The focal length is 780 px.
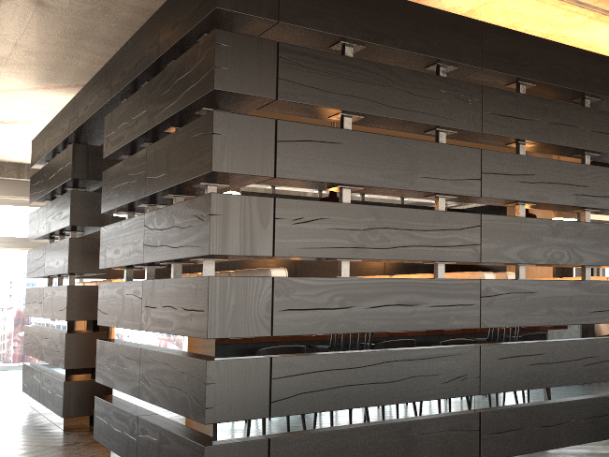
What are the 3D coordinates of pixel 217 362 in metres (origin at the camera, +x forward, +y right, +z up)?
(3.92, -0.37, -0.62)

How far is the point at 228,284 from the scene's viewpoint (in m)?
3.96

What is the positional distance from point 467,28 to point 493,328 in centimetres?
178

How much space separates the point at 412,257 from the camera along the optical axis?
4335 millimetres

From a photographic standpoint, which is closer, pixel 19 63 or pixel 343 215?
pixel 343 215

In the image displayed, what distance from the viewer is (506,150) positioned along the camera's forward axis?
8.37 m

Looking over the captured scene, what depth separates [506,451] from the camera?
4.49 meters

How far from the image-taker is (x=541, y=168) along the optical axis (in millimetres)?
4728

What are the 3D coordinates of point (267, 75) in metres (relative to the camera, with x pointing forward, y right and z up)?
(4.10, -0.16, 0.74)

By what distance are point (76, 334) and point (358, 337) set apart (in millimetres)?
3657

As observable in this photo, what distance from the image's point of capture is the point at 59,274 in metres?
7.86

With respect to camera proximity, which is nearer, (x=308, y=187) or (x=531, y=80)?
(x=308, y=187)

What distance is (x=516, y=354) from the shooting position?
4.56m

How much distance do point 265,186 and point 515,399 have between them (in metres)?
6.24

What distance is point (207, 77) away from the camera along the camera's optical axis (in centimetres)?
410

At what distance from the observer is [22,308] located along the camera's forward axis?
14147mm

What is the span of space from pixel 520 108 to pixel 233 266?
230 inches

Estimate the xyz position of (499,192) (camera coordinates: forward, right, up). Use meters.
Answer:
(4.59, 1.12, 0.22)

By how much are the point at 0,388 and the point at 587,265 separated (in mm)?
8446

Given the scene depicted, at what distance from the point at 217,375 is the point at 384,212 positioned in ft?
3.79

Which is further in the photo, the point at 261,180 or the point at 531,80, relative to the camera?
the point at 531,80

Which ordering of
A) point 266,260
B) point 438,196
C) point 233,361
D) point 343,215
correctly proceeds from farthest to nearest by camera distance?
1. point 266,260
2. point 438,196
3. point 343,215
4. point 233,361

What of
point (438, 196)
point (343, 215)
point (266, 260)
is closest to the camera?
point (343, 215)
